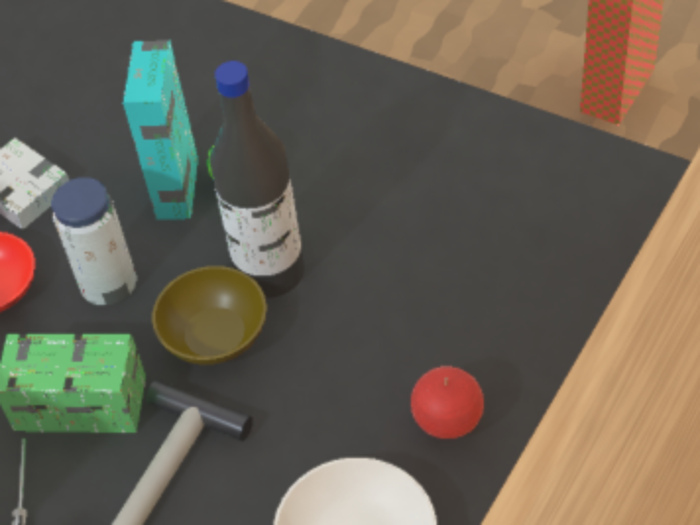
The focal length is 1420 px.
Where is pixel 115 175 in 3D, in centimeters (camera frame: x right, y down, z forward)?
(-27.5, -10.1, 165.2)

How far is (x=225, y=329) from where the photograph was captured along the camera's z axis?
150.1 centimetres

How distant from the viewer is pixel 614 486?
1.073 meters

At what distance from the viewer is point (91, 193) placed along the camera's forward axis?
1.438m

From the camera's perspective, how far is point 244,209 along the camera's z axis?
4.625 feet

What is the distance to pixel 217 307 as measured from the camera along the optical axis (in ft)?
4.982

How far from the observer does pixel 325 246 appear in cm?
156.4

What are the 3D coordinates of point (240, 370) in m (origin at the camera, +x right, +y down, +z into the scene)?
(-0.114, 0.113, 1.472)

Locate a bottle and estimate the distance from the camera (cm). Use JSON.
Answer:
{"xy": [254, 189], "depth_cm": 138.7}

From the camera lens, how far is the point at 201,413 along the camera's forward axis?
1.415 metres

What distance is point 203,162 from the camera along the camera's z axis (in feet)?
5.429

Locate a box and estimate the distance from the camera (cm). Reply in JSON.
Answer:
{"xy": [71, 382], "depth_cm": 138.4}
